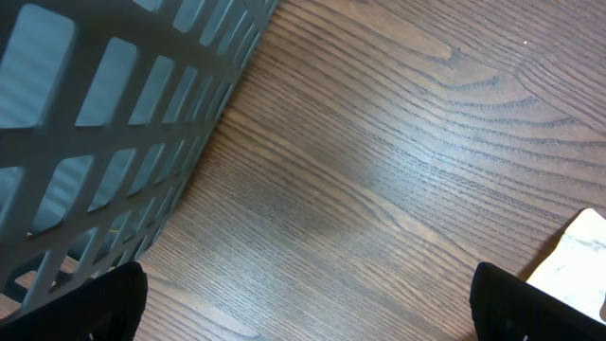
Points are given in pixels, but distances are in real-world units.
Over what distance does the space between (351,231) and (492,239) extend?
111mm

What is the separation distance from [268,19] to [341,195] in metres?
0.146

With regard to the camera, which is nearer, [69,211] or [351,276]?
[69,211]

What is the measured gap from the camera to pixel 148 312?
0.283 meters

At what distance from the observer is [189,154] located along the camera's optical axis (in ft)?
0.695

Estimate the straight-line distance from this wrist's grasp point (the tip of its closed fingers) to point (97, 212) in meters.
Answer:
0.086

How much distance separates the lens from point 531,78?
0.225 m

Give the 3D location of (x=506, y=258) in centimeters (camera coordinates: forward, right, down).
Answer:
(24.3, 16.0, 6.9)

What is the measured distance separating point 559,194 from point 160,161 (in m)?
0.281

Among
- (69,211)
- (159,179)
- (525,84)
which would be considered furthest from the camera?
(525,84)

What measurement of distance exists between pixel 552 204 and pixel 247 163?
24.1 centimetres

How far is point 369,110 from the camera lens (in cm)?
23.9

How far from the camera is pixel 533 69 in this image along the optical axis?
22.4cm

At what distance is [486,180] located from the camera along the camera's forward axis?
23.7cm

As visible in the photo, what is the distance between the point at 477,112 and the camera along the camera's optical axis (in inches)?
9.11

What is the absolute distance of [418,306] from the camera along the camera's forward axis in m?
0.255

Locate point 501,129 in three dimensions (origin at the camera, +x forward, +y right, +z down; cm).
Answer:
(23.1, 14.9, -3.2)

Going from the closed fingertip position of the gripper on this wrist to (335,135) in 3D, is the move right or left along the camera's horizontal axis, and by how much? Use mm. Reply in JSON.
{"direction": "right", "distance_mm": 25}

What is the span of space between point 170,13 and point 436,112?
19.8cm

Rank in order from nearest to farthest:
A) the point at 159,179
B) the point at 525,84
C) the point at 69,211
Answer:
the point at 69,211 < the point at 159,179 < the point at 525,84

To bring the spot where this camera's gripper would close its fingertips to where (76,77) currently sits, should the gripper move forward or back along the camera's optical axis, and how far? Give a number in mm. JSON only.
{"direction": "back", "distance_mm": 22}

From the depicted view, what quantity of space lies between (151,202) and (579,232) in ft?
1.005

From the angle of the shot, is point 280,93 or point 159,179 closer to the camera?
point 159,179

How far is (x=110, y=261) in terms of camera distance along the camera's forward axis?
6.44 inches

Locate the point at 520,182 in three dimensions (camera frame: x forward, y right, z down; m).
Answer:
(0.235, 0.166, 0.008)

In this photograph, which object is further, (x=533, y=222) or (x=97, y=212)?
(x=533, y=222)

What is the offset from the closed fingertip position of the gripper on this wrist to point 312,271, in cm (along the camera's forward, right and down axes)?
(16.5, 0.8, 5.1)
